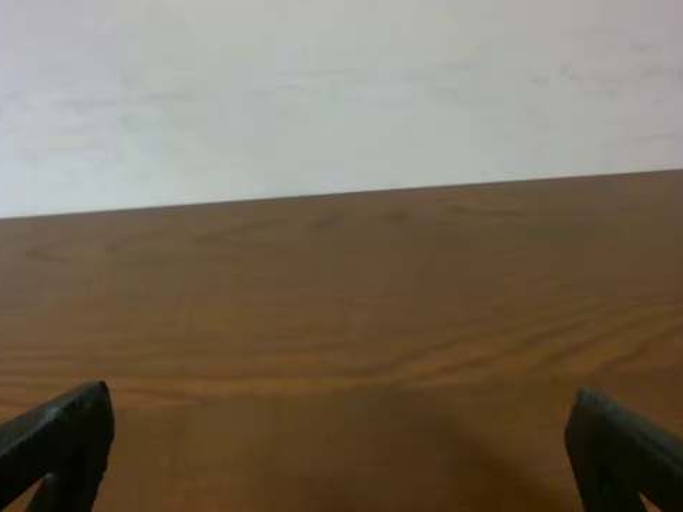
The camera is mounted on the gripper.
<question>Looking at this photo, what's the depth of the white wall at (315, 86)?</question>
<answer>The camera is 54.7 centimeters from the white wall at (315, 86).</answer>
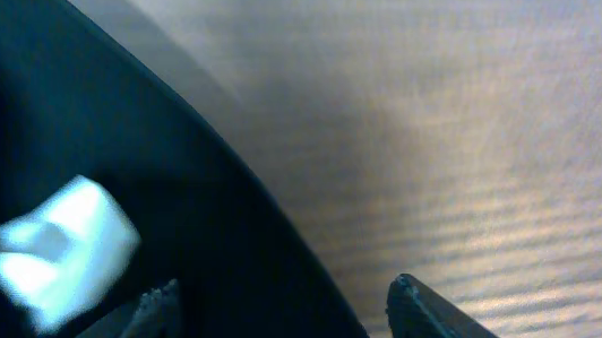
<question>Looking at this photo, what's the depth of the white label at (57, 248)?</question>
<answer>The camera is 10.8 centimeters from the white label at (57, 248).</answer>
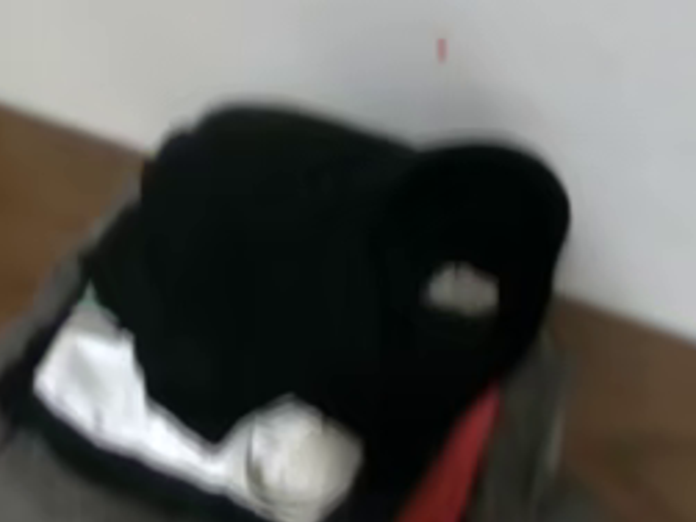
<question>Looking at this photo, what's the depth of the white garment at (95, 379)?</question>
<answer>The camera is 45.2 centimeters from the white garment at (95, 379).</answer>
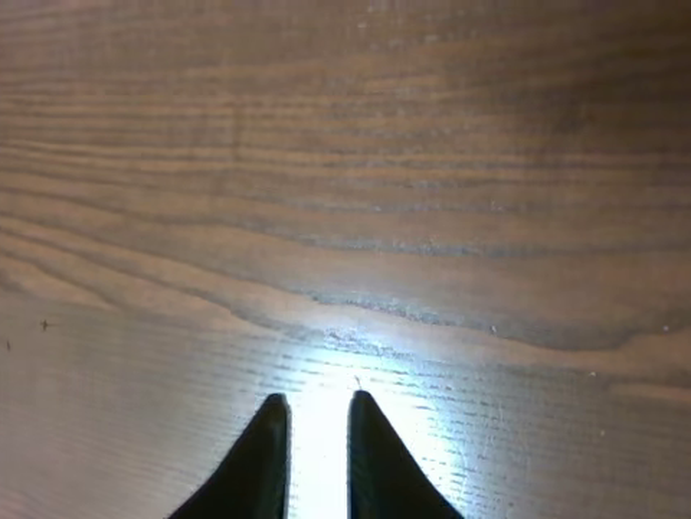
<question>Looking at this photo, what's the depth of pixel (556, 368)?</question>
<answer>The camera is 19.0 centimeters from pixel (556, 368).</answer>
